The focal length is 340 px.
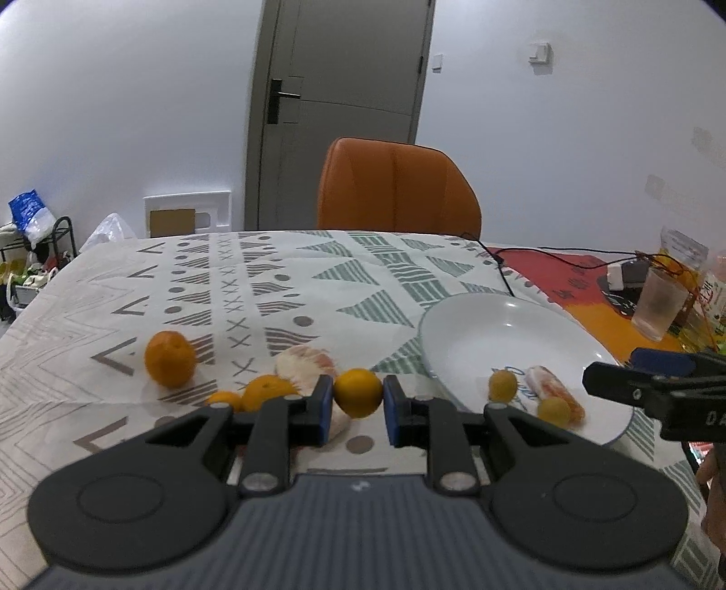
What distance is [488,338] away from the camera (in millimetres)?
318

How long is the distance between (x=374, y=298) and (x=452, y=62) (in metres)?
1.53

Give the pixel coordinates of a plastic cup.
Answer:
(657, 304)

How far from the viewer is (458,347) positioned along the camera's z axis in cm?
29.6

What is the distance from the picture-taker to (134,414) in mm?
190

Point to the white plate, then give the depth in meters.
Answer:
(471, 327), 0.316 meters

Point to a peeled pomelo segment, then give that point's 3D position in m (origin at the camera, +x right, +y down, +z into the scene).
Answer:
(306, 362), at (-0.040, 0.045, 0.249)

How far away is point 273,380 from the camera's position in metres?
0.20

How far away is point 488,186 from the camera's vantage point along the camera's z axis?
4.027 ft

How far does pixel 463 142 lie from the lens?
1335 millimetres

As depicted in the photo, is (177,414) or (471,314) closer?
(177,414)

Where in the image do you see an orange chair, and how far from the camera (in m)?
(397, 185), 0.847 m

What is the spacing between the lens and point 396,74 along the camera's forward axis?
58.04 inches

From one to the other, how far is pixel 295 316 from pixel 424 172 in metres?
0.69

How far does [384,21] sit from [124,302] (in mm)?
1812

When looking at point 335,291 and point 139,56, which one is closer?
point 335,291

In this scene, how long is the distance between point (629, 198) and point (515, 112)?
570 mm

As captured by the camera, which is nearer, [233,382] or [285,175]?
[233,382]

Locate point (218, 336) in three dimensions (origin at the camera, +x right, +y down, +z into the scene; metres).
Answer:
(-0.121, 0.028, 0.270)

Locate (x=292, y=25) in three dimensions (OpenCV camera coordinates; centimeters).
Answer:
(-32.3, -133.7, 119.0)

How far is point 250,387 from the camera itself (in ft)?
0.65
